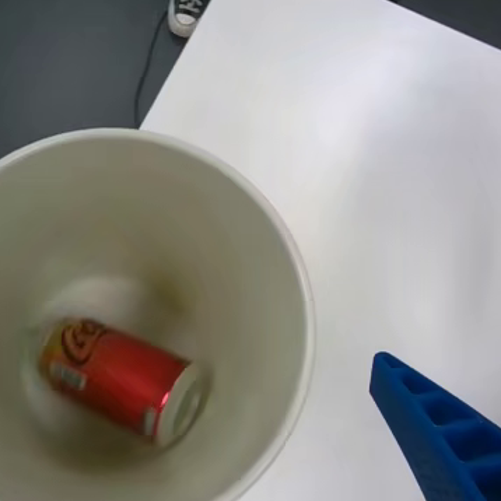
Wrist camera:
the can, width
=> 5.7cm
Can you tell how far the green bin is from the camera?
=> 31.8cm from the camera.
Give the true size of the can along its longest axis.
=> close to 12.1cm
How far is the can from where the picture was taken?
=> Somewhere near 36.7cm.
